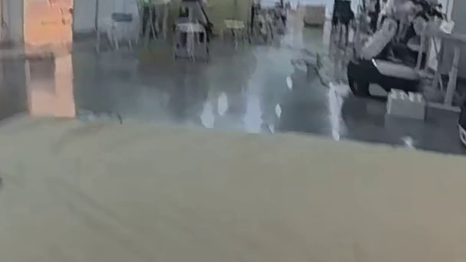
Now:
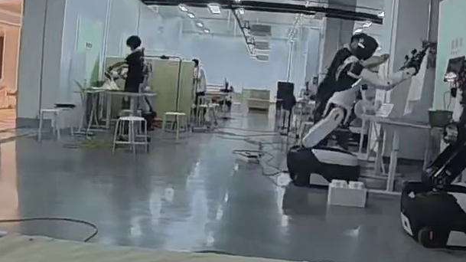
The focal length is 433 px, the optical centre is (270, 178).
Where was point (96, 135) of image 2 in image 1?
[153, 46]
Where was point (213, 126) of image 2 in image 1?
[269, 39]
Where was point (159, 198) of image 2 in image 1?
[214, 106]
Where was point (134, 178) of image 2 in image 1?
[191, 86]
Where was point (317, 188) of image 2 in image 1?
[375, 98]
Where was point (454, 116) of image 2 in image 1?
out of view
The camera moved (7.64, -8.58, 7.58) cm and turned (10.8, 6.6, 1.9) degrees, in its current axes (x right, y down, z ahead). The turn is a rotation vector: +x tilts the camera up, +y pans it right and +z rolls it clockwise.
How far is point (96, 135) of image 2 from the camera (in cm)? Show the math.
Same point in image 1: (153, 46)
Lens distortion: too large to triangulate
Estimated depth ≈ 585.0 cm
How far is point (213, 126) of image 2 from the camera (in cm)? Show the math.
Same point in image 1: (269, 39)
Lens distortion: too large to triangulate
Estimated depth ≈ 673.9 cm
